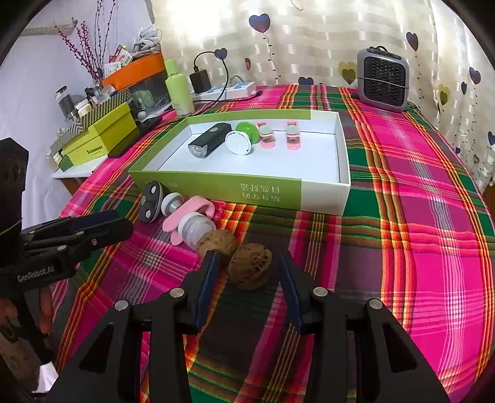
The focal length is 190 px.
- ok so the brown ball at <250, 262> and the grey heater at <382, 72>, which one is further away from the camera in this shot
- The grey heater sits farther back.
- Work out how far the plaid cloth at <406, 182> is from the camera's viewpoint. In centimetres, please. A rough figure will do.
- I'd say 15cm.
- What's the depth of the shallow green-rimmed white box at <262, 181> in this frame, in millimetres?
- Maybe 146mm.
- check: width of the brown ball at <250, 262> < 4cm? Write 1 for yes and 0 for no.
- 1
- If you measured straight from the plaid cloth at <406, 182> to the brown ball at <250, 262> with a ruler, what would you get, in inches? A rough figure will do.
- 7in or so.
